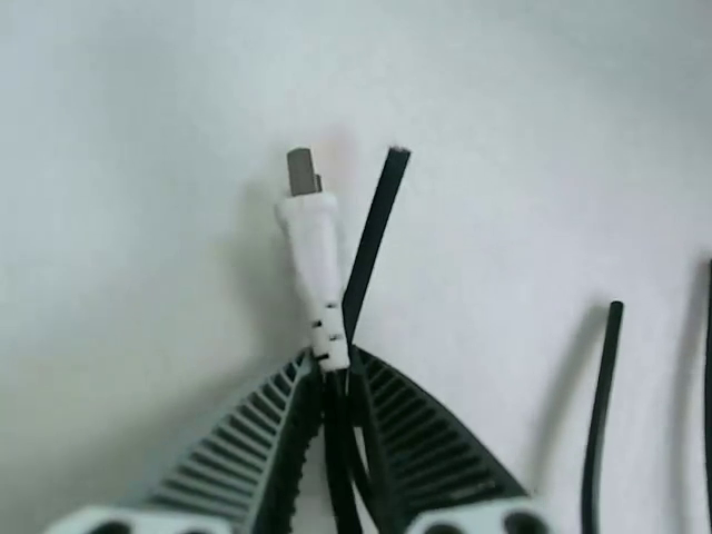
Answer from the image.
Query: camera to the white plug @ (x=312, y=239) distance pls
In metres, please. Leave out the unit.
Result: 0.125
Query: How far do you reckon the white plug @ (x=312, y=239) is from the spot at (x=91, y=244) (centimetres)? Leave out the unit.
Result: 6.4
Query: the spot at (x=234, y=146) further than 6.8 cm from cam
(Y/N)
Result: Y
